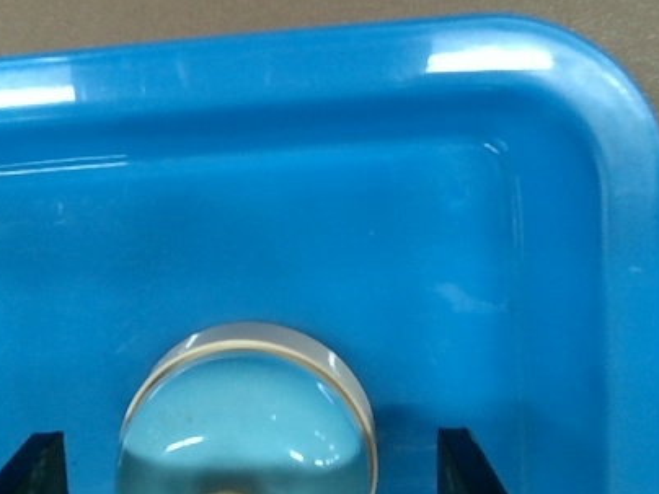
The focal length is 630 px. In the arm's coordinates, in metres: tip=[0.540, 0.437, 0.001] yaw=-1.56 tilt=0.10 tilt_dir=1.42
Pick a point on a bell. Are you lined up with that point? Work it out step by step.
Bell: pixel (250, 462)
Spot straight below the gripper: (251, 440)
Gap right in the image ≈ 0.005 m
Gap up in the image ≈ 0.012 m (measured parallel to the ground, though from here the point appears below the landing spot)
Image right, in the arm's axes = (cos(yaw), sin(yaw)) = (cos(-1.56), sin(-1.56)) = (0.011, -1.000)
Image up, in the arm's axes = (-sin(yaw), cos(yaw)) = (1.000, 0.011)
Move = gap right × image right + gap up × image up = 0.005 × (0.011, -1.000) + 0.012 × (1.000, 0.011) = (0.012, -0.005) m
New position = tip + move = (0.540, 0.437) + (0.012, -0.005) = (0.552, 0.432) m
Length of the move = √(0.012² + (-0.005)²) = 0.013 m
Lined up (within 0.02 m)? 0.013 < 0.02, so yes
